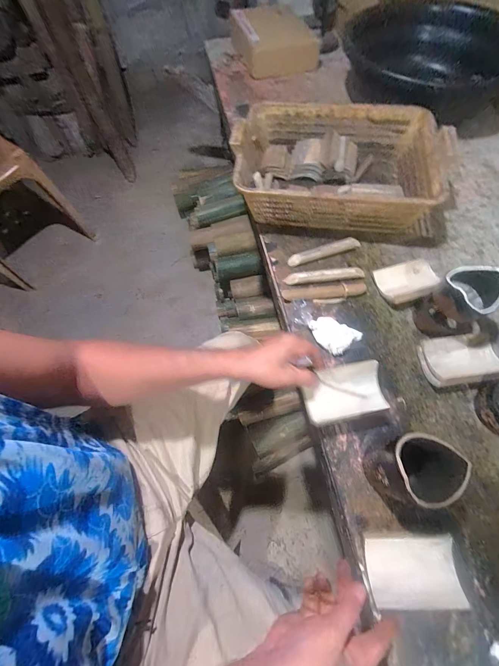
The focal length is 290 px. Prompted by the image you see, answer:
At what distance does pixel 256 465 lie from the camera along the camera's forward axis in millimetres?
854

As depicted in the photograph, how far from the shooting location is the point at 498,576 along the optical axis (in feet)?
1.22

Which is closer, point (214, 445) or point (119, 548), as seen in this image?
point (119, 548)

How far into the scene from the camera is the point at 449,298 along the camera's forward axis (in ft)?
1.57

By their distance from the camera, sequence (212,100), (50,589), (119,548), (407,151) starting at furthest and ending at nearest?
(212,100) > (407,151) > (119,548) > (50,589)

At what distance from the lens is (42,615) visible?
214 millimetres

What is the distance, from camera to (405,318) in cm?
52.5

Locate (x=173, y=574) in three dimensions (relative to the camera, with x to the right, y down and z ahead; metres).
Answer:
(-0.113, 0.360, 0.427)

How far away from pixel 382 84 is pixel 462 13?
0.20m

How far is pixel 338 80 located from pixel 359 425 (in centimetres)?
126.5

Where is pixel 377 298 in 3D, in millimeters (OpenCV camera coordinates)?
(242, -65, 541)

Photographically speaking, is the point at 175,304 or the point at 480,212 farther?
the point at 175,304

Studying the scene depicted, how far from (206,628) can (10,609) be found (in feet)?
1.01

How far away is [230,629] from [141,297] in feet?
3.75

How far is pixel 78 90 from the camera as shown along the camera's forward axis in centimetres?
113.0

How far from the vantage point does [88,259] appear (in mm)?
1372

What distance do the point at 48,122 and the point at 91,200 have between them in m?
0.39

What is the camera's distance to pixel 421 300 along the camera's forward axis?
50.8 centimetres

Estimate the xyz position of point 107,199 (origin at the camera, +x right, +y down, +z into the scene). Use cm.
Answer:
(-64.7, -60.9, 130.7)

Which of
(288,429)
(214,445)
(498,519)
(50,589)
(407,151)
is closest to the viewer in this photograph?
(50,589)

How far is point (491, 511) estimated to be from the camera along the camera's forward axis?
15.85 inches

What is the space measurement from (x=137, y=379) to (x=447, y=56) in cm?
112.0

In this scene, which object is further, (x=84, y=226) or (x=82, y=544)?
(x=84, y=226)
